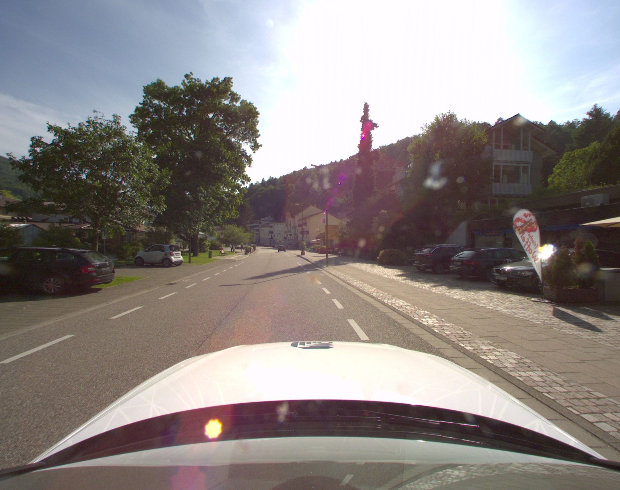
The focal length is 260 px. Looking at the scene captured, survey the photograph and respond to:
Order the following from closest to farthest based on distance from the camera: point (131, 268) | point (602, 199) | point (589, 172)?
point (602, 199)
point (131, 268)
point (589, 172)

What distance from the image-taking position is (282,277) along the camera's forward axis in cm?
1250

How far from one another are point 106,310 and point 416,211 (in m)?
23.4

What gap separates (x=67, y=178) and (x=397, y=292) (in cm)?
1197

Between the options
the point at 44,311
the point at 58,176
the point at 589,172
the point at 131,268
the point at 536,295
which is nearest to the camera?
the point at 44,311

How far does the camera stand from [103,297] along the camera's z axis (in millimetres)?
7886

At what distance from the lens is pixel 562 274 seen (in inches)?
268

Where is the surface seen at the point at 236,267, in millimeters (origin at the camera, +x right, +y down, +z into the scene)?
(-5379, 1647, 18785)

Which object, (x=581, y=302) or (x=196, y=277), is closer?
(x=581, y=302)

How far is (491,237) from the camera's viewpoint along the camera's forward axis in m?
17.3

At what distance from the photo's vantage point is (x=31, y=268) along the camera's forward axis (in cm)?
766

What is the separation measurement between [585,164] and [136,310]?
1359 inches

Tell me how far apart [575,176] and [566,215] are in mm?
39014

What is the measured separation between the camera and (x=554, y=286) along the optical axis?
7125 mm

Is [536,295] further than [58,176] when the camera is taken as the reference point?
No

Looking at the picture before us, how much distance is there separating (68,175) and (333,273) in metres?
11.7

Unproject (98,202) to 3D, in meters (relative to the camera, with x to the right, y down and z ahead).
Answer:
(-8.83, -1.74, 10.65)

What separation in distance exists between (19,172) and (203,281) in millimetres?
7600

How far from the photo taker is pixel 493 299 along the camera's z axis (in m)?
7.17

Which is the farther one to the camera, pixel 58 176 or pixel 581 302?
pixel 58 176

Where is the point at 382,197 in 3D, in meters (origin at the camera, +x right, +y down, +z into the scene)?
(8.10, -5.25, 28.87)

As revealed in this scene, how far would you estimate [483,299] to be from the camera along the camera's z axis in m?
7.25

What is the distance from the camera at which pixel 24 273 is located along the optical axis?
24.9 feet
